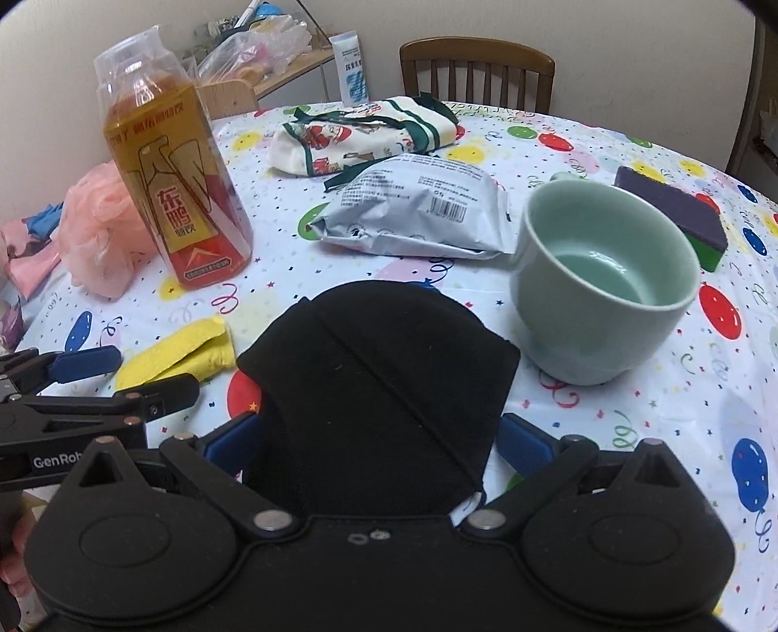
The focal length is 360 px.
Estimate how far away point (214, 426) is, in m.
0.169
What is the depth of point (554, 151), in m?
0.306
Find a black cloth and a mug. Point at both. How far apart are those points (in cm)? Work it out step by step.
Black cloth: at (384, 382), depth ≈ 14.6 cm
Mug: at (606, 277), depth ≈ 16.7 cm
Gap across the image ≈ 13.0 cm
Depth gap = 16.7 - 14.6 = 2.1 cm
Straight-line distance = √(gap across the image² + depth gap²) = √(13.0² + 2.1²) = 13.2 cm
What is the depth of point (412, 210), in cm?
21.1
